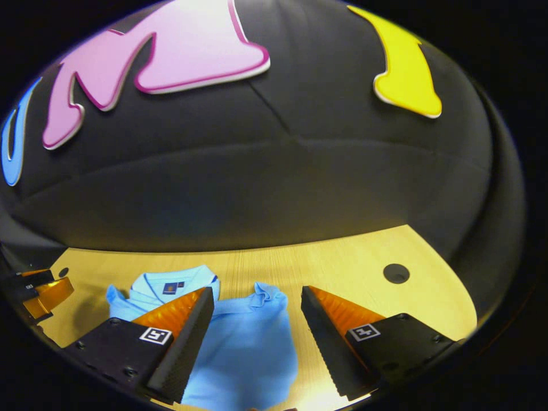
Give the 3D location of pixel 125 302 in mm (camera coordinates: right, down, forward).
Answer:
(-247, 189, 188)

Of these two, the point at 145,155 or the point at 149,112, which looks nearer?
the point at 149,112

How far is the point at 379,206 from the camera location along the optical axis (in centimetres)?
31.9

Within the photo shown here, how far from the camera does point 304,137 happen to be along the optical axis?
21.6cm

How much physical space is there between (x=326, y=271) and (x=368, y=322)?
0.699 ft

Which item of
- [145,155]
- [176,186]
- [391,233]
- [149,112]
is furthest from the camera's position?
[391,233]

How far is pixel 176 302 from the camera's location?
97 mm

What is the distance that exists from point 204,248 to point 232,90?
12.28 inches

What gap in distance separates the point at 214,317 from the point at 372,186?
342mm

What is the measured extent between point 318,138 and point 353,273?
0.240 meters

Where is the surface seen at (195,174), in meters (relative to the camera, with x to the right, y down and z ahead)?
(-0.103, -0.048, 0.221)

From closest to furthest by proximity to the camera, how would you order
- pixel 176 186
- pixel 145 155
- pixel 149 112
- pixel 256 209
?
pixel 149 112, pixel 145 155, pixel 176 186, pixel 256 209

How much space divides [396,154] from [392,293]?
255 millimetres

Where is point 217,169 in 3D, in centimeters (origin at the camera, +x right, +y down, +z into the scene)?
(-7.2, -5.4, 22.3)

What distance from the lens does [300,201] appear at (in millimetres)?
280

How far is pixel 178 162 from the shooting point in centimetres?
20.6

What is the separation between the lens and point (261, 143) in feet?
0.699

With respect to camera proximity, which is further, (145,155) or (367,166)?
(367,166)

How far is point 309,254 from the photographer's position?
1.050 feet

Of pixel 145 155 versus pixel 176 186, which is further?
pixel 176 186

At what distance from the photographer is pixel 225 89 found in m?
0.160

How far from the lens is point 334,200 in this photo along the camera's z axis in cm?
28.9

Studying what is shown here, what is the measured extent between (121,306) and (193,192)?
0.879 feet
